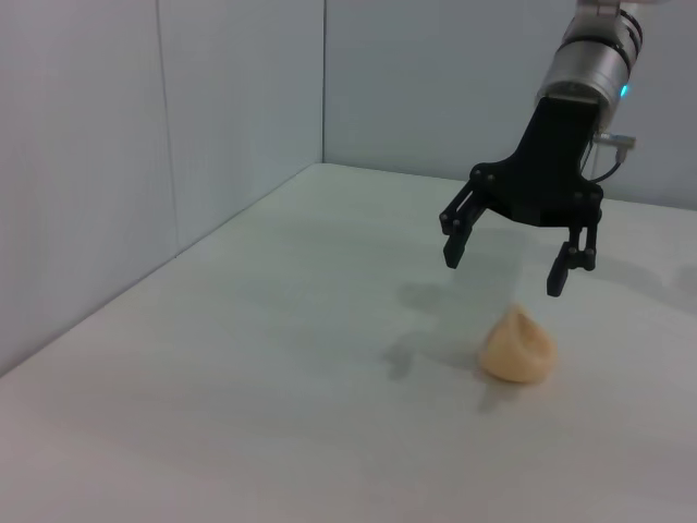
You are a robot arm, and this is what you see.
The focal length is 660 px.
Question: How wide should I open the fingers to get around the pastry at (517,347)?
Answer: 52mm

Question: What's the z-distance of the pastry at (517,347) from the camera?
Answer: 474mm

